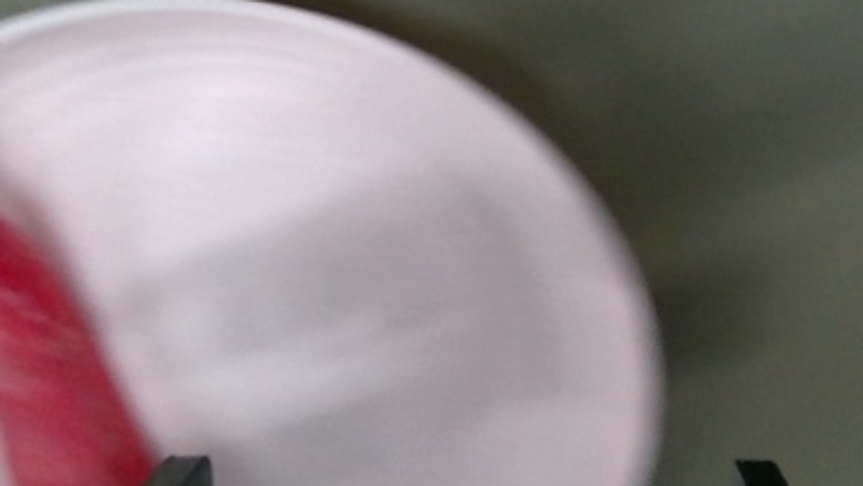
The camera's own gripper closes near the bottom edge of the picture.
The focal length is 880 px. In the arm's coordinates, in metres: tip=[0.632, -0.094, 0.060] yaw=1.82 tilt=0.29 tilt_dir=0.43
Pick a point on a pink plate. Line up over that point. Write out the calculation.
Pink plate: pixel (355, 290)
Where the gripper would land: (476, 310)
Offset right in the image ≈ -0.029 m
Offset up in the image ≈ 0.006 m
Image right, in the arm's axes = (cos(yaw), sin(yaw)) = (cos(1.82), sin(1.82)) = (-0.247, 0.969)
Image up, in the arm's axes = (-sin(yaw), cos(yaw)) = (-0.969, -0.247)
Move = offset right × image right + offset up × image up = -0.029 × (-0.247, 0.969) + 0.006 × (-0.969, -0.247) = (0.001, -0.030) m
Goal = tip + move = (0.632, -0.094) + (0.001, -0.030) = (0.633, -0.124) m
Distance to move = √(0.001² + (-0.030)²) = 0.030 m
Lined up before the move (within 0.02 m)? 0.030 ≥ 0.02, so no
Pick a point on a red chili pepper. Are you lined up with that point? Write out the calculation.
Red chili pepper: pixel (75, 448)
Where the gripper would land: (476, 310)
Offset right in the image ≈ -0.095 m
Offset up in the image ≈ -0.021 m
Image right, in the arm's axes = (cos(yaw), sin(yaw)) = (cos(1.82), sin(1.82)) = (-0.247, 0.969)
Image up, in the arm's axes = (-sin(yaw), cos(yaw)) = (-0.969, -0.247)
Move = offset right × image right + offset up × image up = -0.095 × (-0.247, 0.969) + (-0.021) × (-0.969, -0.247) = (0.044, -0.087) m
Goal = tip + move = (0.632, -0.094) + (0.044, -0.087) = (0.676, -0.181) m
Distance to move = √(0.044² + (-0.087)²) = 0.097 m
Lined up (within 0.02 m)? 0.097 ≥ 0.02, so no
